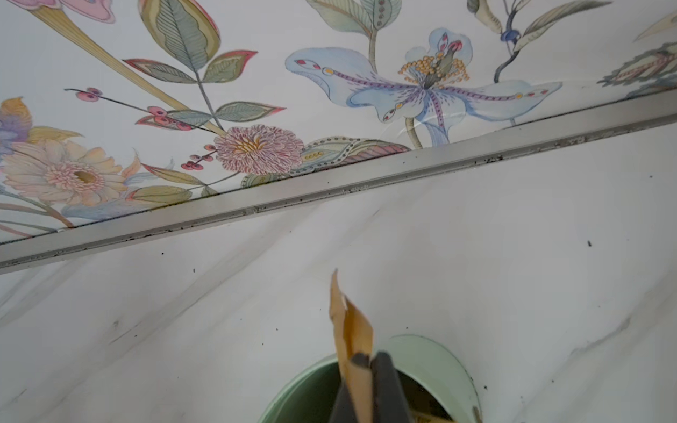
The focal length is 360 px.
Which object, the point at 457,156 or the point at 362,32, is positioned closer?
the point at 362,32

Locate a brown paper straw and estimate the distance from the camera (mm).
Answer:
(350, 325), 112 mm

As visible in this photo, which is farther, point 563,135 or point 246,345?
point 246,345

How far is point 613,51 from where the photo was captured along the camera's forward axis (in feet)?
0.862

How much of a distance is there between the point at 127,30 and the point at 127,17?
0.011 metres

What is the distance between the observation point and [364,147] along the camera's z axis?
36.8cm

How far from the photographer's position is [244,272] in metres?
0.377

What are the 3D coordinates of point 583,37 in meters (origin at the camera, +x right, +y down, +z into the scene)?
(0.187, -0.124, 0.249)

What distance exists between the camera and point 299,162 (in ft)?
1.270

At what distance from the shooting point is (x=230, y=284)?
14.91 inches

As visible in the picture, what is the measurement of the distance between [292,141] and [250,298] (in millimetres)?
148

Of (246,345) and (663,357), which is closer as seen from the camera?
(663,357)

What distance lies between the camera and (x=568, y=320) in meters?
0.271

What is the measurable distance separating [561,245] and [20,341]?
570mm

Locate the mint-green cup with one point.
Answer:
(288, 421)

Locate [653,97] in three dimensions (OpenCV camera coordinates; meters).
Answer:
(0.288, -0.097, 0.297)

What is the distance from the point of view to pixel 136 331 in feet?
1.319

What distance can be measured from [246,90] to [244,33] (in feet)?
0.191

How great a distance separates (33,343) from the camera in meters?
0.445
